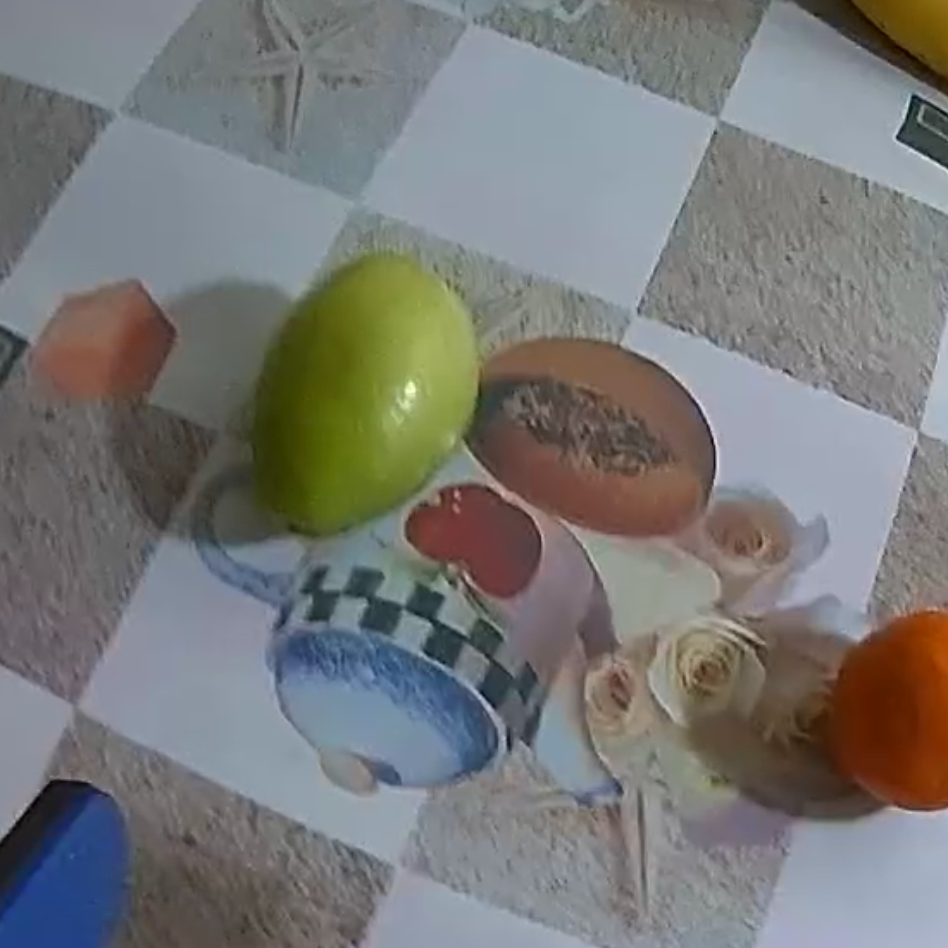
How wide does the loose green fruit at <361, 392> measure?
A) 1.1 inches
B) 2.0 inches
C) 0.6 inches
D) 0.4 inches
B)
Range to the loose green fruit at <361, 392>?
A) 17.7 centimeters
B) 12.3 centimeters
A)
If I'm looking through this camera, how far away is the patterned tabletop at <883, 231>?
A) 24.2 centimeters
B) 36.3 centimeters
A)
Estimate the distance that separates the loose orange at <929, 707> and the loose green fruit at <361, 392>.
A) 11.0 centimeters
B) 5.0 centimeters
A)
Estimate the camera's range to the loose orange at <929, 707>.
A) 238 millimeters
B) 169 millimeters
B)
